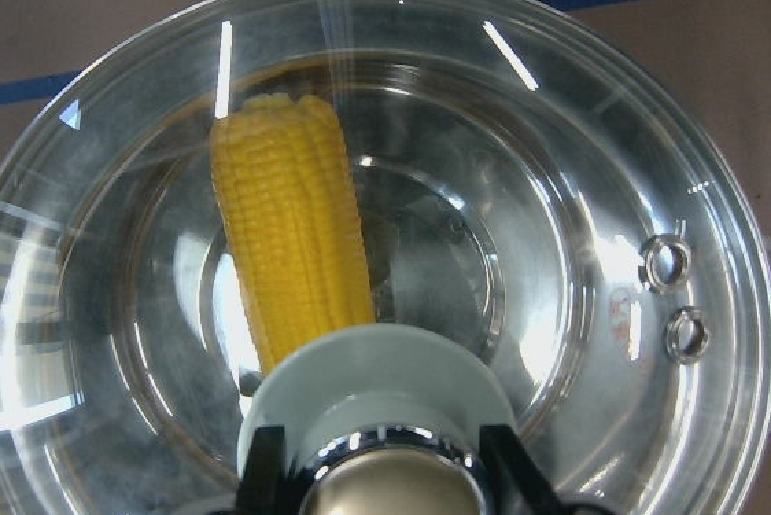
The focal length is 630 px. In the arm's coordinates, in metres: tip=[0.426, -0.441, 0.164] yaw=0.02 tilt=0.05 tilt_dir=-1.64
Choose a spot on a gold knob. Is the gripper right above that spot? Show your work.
Gold knob: pixel (395, 507)
Going straight down, the gripper lands at: (383, 459)
Offset right in the image: about 0.000 m
Offset up in the image: about 0.005 m, ignoring height (the point only appears below the landing spot because of the viewpoint)
Image right, in the arm's axes = (cos(yaw), sin(yaw)) = (cos(0.02), sin(0.02)) = (1.000, 0.020)
Image up, in the arm's axes = (-sin(yaw), cos(yaw)) = (-0.020, 1.000)
Move = offset right * image right + offset up * image up = 0.000 * (1.000, 0.020) + 0.005 * (-0.020, 1.000) = (0.000, 0.005) m
Goal = tip + move = (0.426, -0.441) + (0.000, 0.005) = (0.426, -0.436) m
Distance to move = sqrt(0.000^2 + 0.005^2) = 0.005 m
Lined up (within 0.02 m)? 0.005 < 0.02, so yes
